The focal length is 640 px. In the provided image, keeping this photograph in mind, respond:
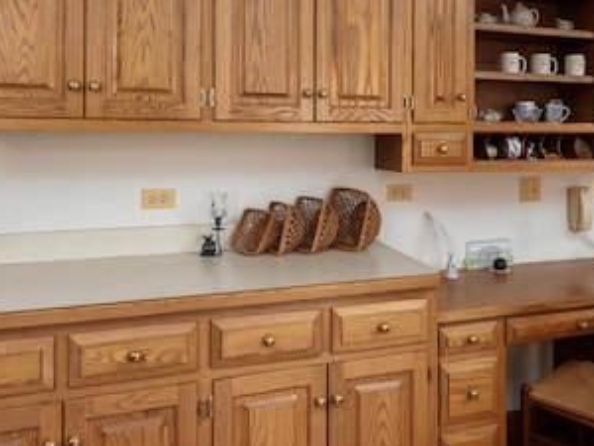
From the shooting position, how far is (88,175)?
249cm

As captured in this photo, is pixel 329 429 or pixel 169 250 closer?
pixel 329 429

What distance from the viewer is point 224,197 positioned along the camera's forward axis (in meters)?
2.57

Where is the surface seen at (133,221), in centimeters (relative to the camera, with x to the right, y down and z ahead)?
(-61, -2, 255)

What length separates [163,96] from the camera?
2177 mm

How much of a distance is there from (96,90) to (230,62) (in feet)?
1.45

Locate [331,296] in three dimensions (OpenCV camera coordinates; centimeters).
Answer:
(11, 23, 203)

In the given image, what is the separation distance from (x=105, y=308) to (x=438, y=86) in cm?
142

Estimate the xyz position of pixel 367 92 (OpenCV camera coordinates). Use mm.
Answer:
(265, -490, 2346)

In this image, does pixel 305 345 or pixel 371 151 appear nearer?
pixel 305 345

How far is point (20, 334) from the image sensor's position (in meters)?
1.83

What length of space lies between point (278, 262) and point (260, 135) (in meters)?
0.56

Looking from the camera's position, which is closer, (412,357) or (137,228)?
(412,357)

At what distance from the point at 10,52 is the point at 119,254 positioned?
818mm

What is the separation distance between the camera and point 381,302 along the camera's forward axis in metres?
2.09

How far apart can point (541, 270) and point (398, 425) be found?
1.11m

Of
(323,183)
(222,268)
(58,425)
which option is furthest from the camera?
(323,183)

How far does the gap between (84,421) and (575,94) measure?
7.70 feet

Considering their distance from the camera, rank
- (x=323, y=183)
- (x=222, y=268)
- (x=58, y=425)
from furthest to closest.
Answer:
(x=323, y=183) > (x=222, y=268) > (x=58, y=425)

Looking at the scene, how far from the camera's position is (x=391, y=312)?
210 cm

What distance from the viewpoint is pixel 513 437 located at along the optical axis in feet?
9.55

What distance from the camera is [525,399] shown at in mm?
2352

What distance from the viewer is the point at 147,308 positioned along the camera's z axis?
189 cm
